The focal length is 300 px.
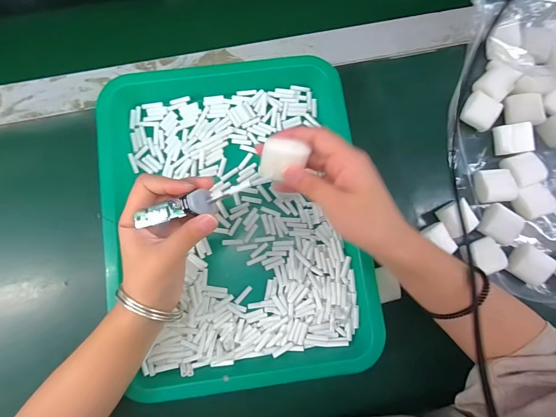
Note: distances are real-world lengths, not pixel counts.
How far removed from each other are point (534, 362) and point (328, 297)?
16.7 centimetres

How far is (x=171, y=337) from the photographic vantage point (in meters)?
0.297

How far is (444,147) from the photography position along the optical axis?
1.173 feet

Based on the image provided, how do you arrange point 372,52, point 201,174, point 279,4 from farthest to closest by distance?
1. point 279,4
2. point 372,52
3. point 201,174

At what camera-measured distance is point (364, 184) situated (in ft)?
0.729

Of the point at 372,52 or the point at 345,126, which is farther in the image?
the point at 372,52

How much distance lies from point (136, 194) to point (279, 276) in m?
0.164

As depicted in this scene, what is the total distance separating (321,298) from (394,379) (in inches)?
4.38

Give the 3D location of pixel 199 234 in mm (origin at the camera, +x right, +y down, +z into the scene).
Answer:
(-59, 19, 220)

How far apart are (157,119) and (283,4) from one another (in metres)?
0.248

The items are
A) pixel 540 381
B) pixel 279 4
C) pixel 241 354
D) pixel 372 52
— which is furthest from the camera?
pixel 279 4

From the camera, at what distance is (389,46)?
1.234ft

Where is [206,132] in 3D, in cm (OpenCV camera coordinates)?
(-8.2, -8.5, 33.7)

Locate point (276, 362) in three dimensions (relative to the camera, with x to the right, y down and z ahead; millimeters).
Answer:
(-2, 152, 294)

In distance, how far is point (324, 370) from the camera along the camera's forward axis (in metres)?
0.288

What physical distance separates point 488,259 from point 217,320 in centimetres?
29.8

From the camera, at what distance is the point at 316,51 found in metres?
0.368

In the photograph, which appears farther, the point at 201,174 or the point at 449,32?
the point at 449,32

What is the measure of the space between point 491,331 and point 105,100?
0.430 m

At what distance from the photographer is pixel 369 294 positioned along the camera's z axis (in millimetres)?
295

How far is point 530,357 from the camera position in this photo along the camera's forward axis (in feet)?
0.797

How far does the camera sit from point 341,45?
37.3 cm

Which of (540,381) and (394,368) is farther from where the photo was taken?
(394,368)
